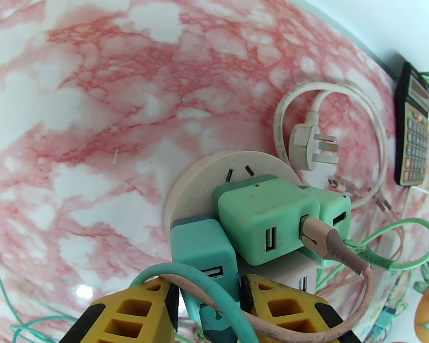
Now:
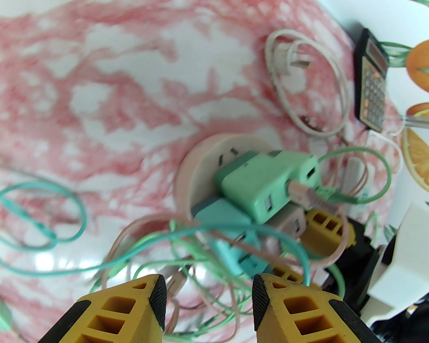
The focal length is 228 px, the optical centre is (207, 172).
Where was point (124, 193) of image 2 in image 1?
hidden
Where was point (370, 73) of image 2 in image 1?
[413, 120]
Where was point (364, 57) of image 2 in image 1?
[406, 103]
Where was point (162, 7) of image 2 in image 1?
[131, 122]
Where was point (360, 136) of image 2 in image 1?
[399, 198]
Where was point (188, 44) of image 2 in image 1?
[171, 171]
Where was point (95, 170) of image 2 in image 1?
hidden
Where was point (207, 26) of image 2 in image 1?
[196, 136]
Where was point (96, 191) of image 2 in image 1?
hidden
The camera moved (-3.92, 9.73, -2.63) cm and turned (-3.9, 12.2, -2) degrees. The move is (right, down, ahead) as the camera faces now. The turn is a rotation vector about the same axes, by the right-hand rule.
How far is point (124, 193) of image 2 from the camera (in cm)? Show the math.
In image 1: hidden, so can't triangulate
Depth: about 16.7 cm
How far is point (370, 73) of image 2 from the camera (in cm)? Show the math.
In image 1: (413, 120)
Lens distortion: too large to triangulate
Depth: about 29.6 cm
